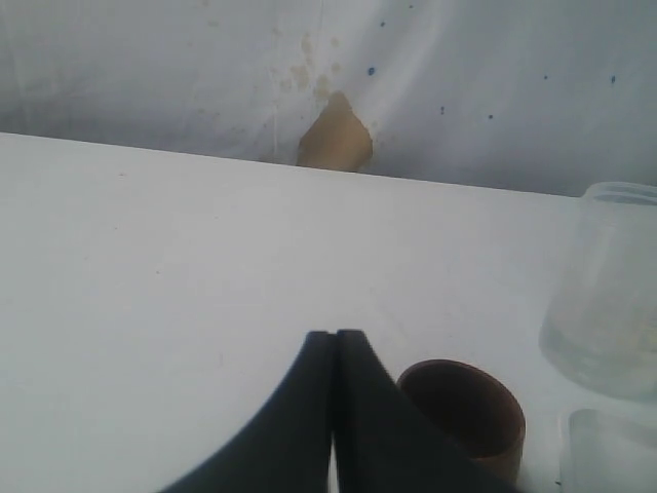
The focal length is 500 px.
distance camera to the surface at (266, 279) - 0.47m
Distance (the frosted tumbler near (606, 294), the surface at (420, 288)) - 0.17m
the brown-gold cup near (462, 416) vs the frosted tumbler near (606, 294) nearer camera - the brown-gold cup
